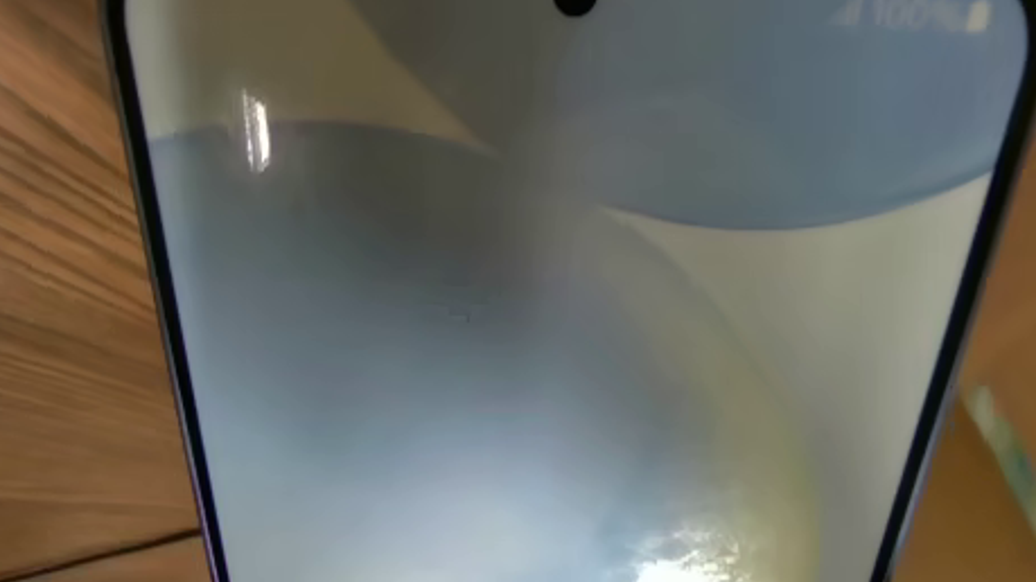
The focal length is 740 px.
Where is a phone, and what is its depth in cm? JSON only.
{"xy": [569, 228], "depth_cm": 6.7}
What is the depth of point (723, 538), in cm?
7.9
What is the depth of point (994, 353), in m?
0.671
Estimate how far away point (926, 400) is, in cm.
7.2
